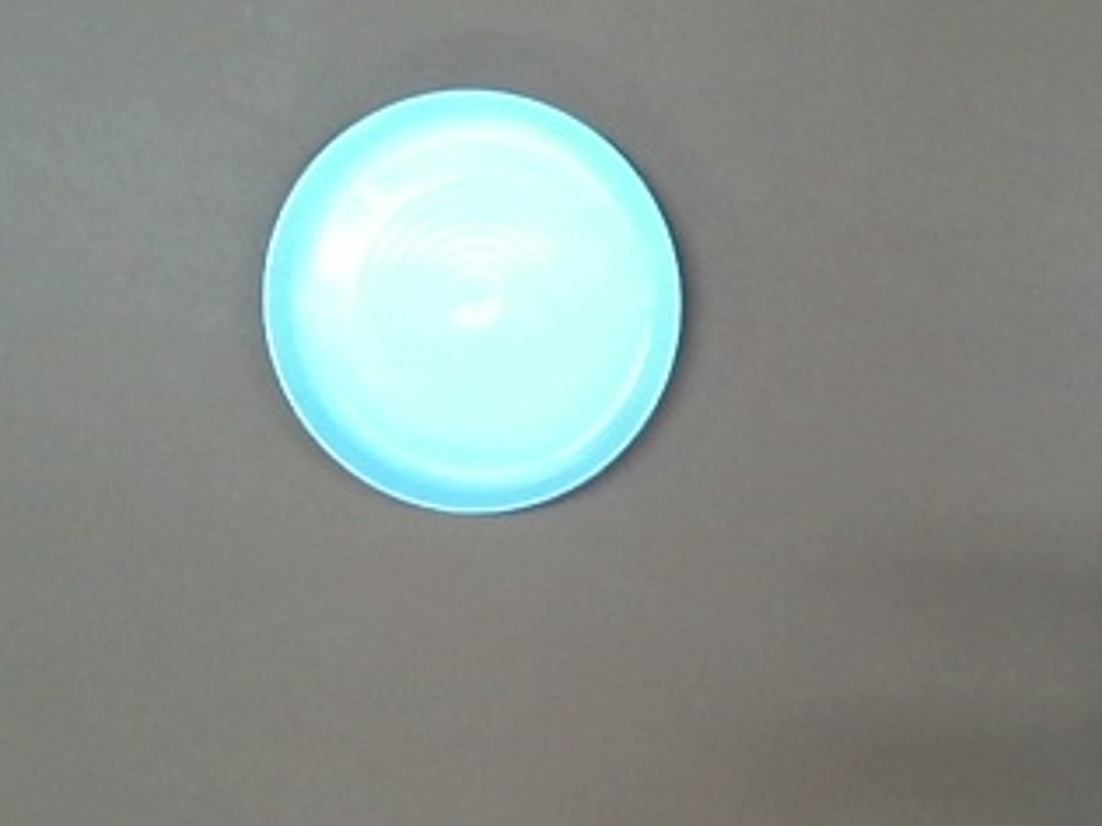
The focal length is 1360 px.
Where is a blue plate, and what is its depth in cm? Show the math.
Pixel: (477, 302)
Edges: (474, 92), (474, 512)
Span in the image = 512 - 92 = 420 px
Physical span ≈ 18.4 cm
Distance from the camera = focal length · physical span / span in the image = 1360 · 18.4 / 420 = 59.6 cm
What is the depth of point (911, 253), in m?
0.613
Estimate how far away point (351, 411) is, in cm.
61.5
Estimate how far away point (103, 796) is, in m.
0.644
